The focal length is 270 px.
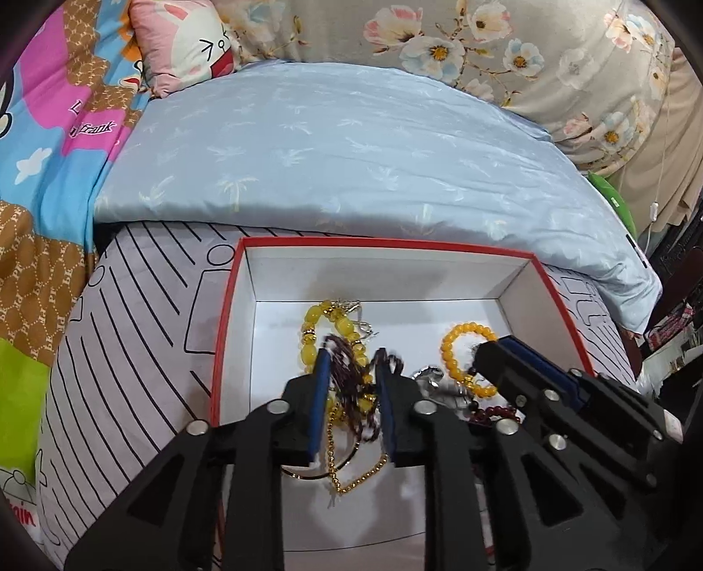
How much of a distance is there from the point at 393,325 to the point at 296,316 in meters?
0.07

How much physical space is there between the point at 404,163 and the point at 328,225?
0.15 metres

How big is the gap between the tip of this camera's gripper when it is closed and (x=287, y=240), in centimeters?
7.7

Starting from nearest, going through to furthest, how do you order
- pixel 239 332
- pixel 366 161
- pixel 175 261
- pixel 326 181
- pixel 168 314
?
pixel 239 332 → pixel 168 314 → pixel 175 261 → pixel 326 181 → pixel 366 161

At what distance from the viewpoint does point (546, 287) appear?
0.18 m

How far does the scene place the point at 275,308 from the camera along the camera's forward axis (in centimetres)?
19.6

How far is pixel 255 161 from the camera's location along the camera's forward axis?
25.4 centimetres

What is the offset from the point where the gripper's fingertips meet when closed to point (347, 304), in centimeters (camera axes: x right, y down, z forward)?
(-0.3, -2.1, 7.3)

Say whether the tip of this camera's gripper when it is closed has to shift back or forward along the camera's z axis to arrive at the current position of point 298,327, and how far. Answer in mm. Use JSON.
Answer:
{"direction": "forward", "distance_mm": 60}

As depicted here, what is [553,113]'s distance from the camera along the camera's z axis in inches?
26.52

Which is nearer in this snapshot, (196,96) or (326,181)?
(326,181)

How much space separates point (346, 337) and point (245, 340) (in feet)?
0.23

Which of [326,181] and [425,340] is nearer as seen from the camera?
[425,340]

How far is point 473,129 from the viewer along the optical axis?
20.38 inches

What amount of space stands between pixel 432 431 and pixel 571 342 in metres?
0.16

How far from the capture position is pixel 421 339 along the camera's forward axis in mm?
200

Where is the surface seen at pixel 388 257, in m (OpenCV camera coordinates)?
(0.024, -0.019, 0.177)

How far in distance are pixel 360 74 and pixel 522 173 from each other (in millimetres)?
581

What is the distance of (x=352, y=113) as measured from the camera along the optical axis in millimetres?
398

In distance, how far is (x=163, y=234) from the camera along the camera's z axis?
22.0cm

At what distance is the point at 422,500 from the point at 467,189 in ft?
1.05

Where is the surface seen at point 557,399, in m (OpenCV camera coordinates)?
(0.080, 0.044, 0.075)

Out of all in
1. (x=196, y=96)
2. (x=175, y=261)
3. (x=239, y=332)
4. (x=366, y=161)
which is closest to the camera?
(x=239, y=332)

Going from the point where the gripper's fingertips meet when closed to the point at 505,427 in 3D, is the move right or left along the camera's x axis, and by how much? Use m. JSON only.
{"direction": "right", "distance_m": 0.045}

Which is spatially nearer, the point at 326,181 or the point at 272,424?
the point at 272,424

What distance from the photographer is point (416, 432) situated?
7.1 centimetres

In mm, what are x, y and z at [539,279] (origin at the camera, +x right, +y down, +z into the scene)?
(157, -5, 186)
